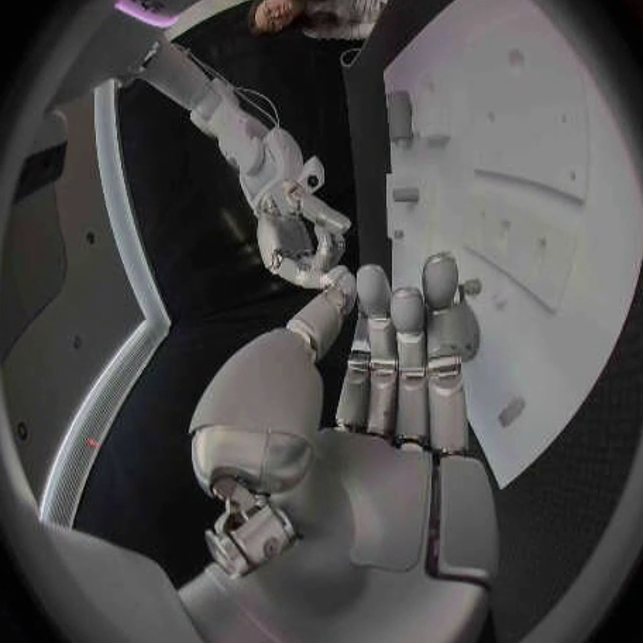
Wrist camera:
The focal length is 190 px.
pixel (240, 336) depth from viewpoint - 4.4 ft
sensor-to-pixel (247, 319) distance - 4.8 ft
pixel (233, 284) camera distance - 4.7 ft
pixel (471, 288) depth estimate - 0.5 ft
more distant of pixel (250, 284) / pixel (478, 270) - Pixel (250, 284)
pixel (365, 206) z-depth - 1.8 ft
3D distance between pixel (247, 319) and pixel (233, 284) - 0.8 ft
